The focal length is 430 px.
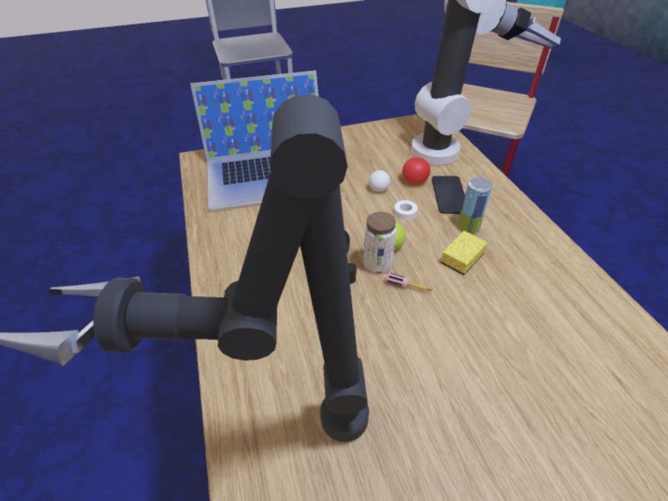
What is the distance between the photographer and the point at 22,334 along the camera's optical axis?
41.6 cm

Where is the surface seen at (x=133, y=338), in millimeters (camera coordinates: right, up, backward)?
(-218, -95, -466)

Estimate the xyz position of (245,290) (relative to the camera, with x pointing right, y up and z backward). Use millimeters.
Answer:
(-87, -39, -419)

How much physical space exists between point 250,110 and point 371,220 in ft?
1.92

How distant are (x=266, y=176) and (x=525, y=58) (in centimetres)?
152.4

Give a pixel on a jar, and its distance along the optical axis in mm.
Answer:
[379,241], 878 mm

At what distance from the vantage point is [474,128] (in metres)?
1.93

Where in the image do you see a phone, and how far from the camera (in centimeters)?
[448,194], 113.9 centimeters

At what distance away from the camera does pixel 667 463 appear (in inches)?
25.95

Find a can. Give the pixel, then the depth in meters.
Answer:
(474, 204), 0.972 meters

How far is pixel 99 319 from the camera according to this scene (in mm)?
427

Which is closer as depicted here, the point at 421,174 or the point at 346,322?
the point at 346,322

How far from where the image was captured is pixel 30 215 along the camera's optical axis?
223.4 centimetres

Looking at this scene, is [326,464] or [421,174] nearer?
[326,464]

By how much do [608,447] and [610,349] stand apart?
19.7 cm

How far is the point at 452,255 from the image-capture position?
0.94 metres

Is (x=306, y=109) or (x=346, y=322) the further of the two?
(x=346, y=322)

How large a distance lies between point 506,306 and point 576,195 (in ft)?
5.72

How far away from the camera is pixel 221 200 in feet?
3.69

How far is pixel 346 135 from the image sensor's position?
1381mm
